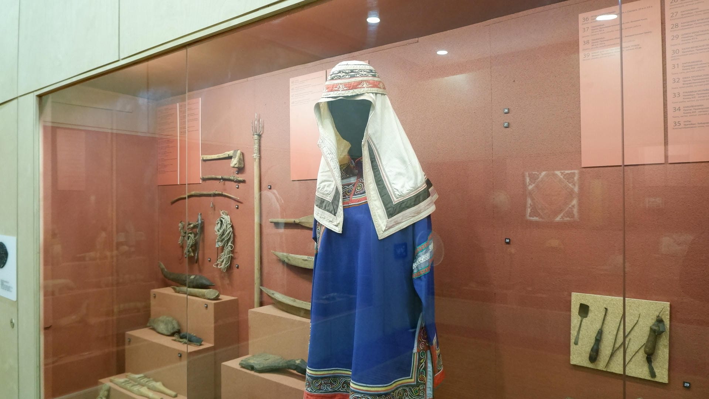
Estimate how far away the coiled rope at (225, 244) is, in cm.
247.0
